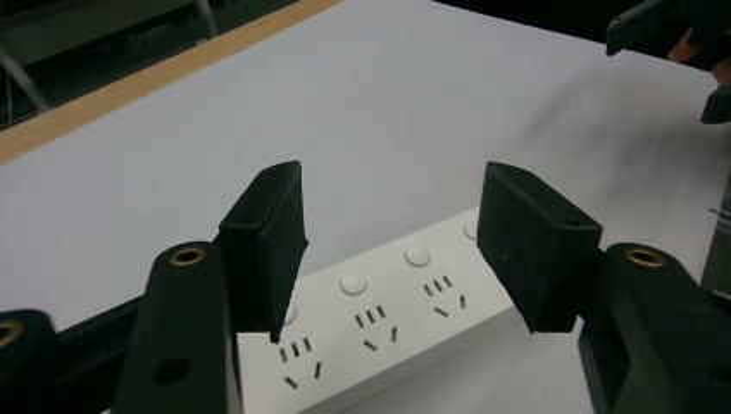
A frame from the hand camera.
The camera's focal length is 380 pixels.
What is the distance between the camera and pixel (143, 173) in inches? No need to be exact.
It's roughly 13 inches from the lens.
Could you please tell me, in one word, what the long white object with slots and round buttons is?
Powerstrip
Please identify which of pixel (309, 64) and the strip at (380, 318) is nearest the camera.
The strip at (380, 318), I think.
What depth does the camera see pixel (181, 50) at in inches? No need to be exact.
74 inches, roughly.
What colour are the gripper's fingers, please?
Black
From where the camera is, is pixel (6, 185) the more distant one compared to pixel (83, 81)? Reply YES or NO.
NO
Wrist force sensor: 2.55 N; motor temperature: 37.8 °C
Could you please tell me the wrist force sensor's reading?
2.55 N
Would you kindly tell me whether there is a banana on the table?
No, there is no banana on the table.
